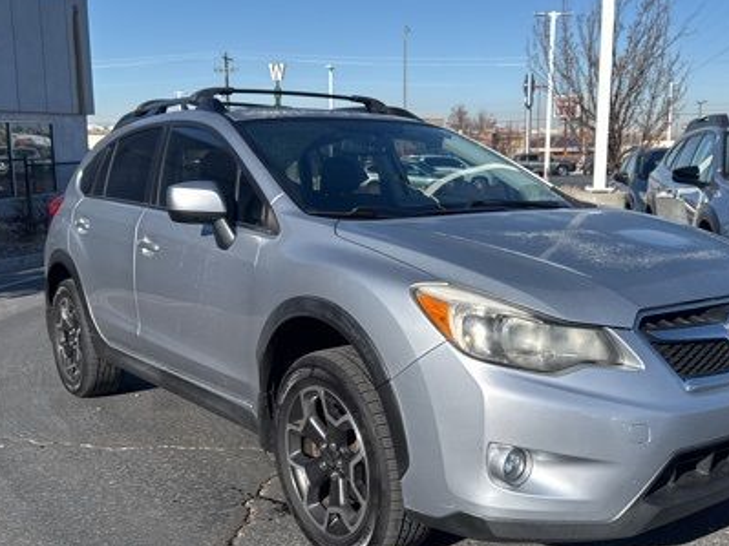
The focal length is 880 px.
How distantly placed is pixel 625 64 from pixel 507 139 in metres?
50.3

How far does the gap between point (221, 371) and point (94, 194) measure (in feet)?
6.54

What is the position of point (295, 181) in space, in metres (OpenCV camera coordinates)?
(-0.31, -0.40, 3.88)

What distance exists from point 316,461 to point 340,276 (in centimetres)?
76

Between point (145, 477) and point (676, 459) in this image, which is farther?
point (145, 477)

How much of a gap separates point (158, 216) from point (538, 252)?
2.17m

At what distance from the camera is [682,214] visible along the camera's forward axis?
26.6ft

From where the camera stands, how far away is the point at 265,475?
4.32 meters

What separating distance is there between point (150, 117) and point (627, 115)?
21962 millimetres

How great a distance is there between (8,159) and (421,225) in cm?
1639

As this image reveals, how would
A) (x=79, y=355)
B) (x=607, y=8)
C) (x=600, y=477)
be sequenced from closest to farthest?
(x=600, y=477), (x=79, y=355), (x=607, y=8)

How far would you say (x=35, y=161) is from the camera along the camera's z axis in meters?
19.3

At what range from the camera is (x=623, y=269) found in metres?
3.12

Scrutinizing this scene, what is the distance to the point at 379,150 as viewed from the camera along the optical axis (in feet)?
14.3

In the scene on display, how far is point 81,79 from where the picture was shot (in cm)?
2218

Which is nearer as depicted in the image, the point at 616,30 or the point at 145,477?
the point at 145,477

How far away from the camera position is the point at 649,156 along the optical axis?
1307cm

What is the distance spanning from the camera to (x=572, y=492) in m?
2.75

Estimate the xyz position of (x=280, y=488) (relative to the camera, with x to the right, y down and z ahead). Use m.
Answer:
(-0.40, 1.02, 4.17)

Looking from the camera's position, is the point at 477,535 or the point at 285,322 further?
the point at 285,322

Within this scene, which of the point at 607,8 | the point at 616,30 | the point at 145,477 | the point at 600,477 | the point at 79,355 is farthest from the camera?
the point at 616,30

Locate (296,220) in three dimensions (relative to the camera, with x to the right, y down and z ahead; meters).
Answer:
(-0.28, -0.22, 3.62)

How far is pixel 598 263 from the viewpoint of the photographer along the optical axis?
315 centimetres
